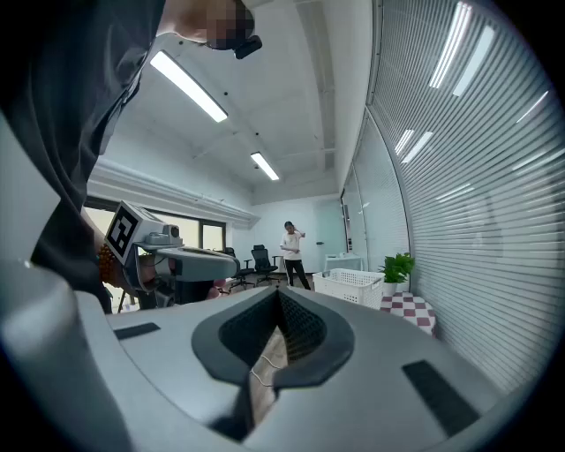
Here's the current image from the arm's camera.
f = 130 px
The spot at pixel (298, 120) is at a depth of 240 centimeters.
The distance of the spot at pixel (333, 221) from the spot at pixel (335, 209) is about 37 centimeters.
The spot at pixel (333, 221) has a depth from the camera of 393 centimeters.
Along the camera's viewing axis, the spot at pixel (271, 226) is 453 centimeters out.
